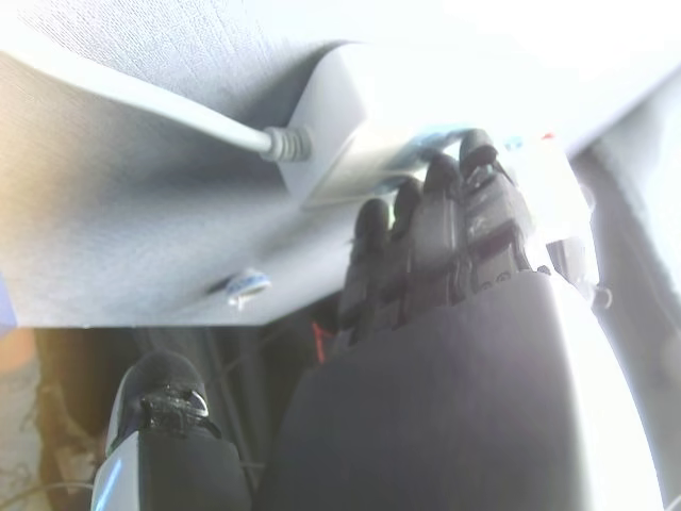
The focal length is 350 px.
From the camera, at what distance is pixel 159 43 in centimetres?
9.0

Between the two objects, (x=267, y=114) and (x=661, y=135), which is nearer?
(x=267, y=114)

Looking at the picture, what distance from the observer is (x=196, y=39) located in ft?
0.308

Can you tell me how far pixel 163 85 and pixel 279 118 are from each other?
1.79 inches

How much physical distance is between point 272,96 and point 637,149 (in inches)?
23.09

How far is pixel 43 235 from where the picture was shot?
144mm

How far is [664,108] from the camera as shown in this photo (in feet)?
1.468

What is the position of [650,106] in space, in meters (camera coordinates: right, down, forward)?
(0.382, -0.220, 0.459)

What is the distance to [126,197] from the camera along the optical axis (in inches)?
5.82

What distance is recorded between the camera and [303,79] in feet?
0.413

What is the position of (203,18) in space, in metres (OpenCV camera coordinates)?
(-0.042, -0.066, 0.090)

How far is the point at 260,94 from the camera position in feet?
0.402

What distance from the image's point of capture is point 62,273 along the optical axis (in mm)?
177

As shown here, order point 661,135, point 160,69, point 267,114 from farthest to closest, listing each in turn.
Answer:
point 661,135, point 267,114, point 160,69

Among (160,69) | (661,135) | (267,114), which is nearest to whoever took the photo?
(160,69)

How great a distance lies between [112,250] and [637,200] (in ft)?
2.226

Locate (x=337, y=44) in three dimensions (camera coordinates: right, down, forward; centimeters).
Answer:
(-0.9, -7.7, 11.9)

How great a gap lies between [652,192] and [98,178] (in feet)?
2.177

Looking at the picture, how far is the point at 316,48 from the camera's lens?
0.381 feet

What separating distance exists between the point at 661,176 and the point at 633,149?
0.178 feet

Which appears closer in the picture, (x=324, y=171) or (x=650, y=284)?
(x=324, y=171)

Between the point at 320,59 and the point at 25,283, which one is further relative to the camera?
the point at 25,283
